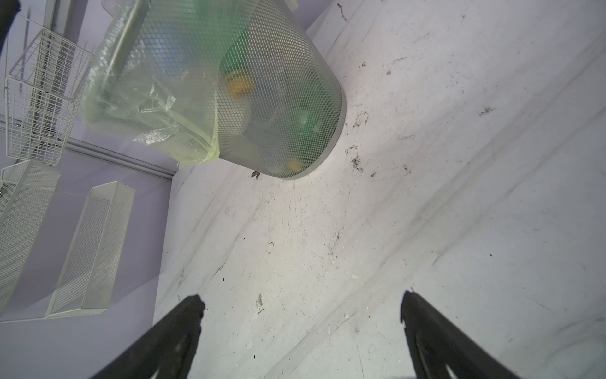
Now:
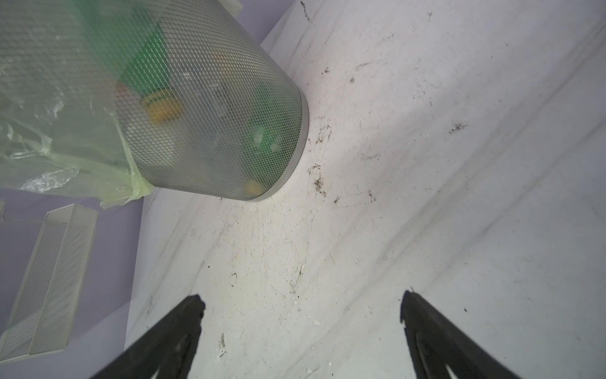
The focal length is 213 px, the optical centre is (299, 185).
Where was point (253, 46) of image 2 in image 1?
[307, 39]
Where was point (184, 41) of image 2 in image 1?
[266, 30]
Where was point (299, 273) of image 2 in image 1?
[337, 237]
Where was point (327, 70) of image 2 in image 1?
[364, 64]
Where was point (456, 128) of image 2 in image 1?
[486, 111]
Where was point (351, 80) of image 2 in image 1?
[388, 72]
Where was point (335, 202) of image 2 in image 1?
[372, 176]
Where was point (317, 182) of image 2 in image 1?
[354, 160]
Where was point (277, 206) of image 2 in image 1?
[314, 183]
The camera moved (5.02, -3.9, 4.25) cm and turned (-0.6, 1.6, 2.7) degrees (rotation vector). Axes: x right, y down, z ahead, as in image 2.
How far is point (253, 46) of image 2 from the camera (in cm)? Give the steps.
In image 1: (307, 39)
Lens distortion: small, but non-square pixels can throw off triangulation
Depth ≈ 25.9 cm
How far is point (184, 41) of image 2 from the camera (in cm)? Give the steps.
In image 1: (266, 30)
Lens distortion: small, but non-square pixels can throw off triangulation
Depth ≈ 18.3 cm
